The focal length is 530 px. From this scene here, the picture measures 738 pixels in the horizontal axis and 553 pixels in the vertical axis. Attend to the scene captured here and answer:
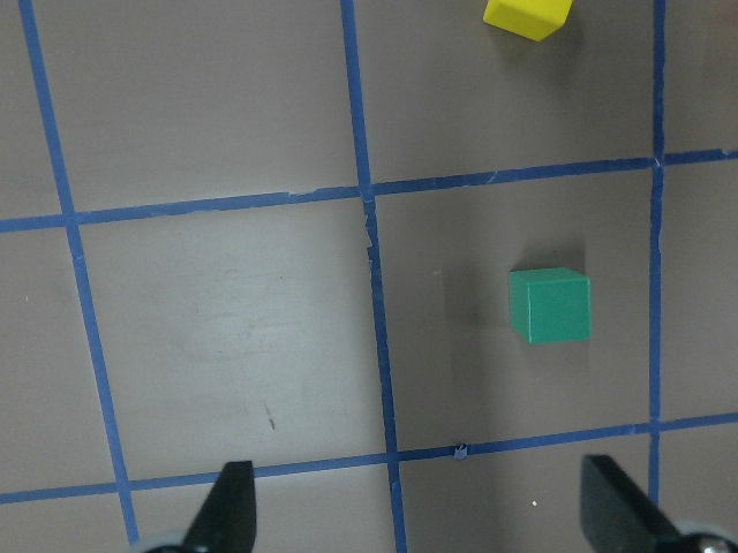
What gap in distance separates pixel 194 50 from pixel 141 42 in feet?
0.130

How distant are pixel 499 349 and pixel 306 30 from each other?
0.993ft

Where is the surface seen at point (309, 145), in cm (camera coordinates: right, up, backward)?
(-4.9, 10.5, -42.3)

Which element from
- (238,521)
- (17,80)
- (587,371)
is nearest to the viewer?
(238,521)

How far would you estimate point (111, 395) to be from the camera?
17.91 inches

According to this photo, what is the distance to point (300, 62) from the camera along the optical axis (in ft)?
1.347

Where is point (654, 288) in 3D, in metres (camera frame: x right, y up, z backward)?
(0.242, -0.009, -0.458)

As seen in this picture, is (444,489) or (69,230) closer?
(69,230)

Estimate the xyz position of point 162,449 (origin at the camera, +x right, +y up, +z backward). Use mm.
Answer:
(-183, -150, -466)

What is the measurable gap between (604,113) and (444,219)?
0.153m

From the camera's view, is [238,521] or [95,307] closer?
[238,521]

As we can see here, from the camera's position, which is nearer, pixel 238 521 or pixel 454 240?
pixel 238 521

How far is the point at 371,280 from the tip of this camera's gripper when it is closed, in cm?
29.1

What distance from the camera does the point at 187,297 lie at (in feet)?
1.449

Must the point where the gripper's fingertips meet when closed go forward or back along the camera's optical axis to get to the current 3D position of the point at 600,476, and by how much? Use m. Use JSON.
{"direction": "back", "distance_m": 0.028}

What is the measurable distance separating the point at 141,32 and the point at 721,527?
2.192 ft

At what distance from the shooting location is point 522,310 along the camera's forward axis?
0.419 meters

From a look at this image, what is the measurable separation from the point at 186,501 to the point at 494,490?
27.7 centimetres

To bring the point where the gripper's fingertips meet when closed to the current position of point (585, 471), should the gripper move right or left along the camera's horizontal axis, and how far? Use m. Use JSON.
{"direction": "right", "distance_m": 0.044}

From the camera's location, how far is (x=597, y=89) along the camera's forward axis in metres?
0.425

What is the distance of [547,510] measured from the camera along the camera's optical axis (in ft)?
1.623

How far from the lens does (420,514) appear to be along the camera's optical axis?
0.490m

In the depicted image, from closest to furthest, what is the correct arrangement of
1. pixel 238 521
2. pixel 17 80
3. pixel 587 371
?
pixel 238 521 → pixel 17 80 → pixel 587 371

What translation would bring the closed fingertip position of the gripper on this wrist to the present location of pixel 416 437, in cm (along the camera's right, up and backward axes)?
(2.7, -8.4, -31.5)

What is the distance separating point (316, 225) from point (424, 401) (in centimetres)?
18.0

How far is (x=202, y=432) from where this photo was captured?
46.5cm

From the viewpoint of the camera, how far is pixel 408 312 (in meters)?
0.453
